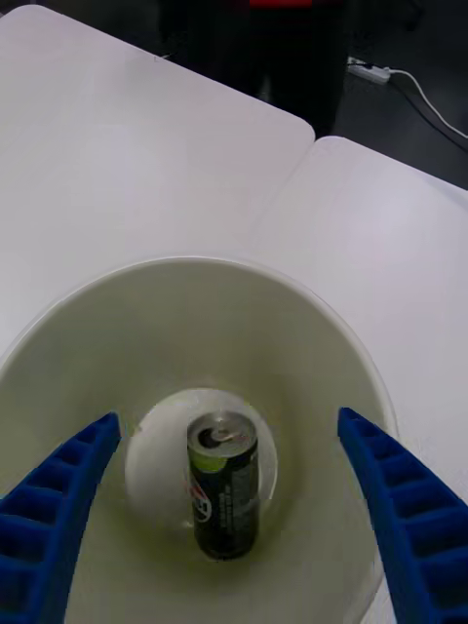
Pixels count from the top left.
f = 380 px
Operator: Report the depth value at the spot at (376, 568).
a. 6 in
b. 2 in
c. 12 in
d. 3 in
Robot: a. 6 in
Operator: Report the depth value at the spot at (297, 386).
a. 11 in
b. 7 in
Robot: a. 11 in
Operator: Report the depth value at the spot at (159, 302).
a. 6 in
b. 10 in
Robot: b. 10 in
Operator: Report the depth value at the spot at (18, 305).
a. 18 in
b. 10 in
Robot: a. 18 in
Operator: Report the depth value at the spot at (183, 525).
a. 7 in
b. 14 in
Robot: b. 14 in
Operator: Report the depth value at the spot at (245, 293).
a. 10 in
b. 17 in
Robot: a. 10 in
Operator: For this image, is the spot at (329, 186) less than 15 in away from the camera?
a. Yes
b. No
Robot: b. No
